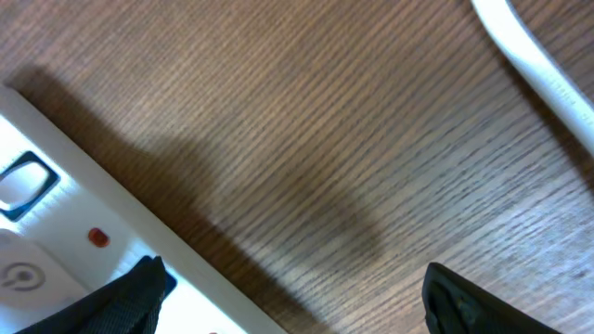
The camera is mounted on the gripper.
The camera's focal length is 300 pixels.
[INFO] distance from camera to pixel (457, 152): 11 cm.
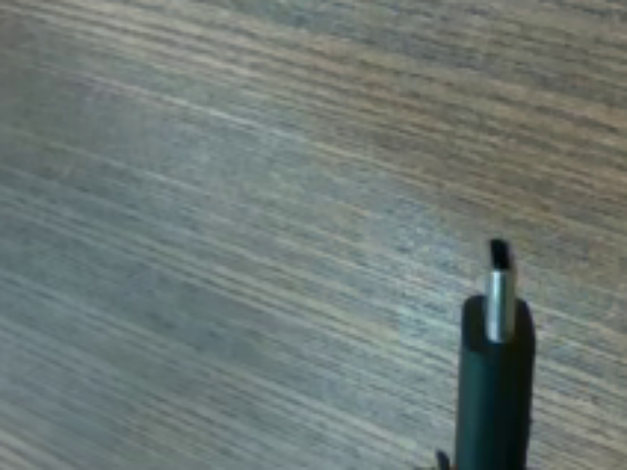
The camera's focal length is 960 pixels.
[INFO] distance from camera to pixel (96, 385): 20 cm.
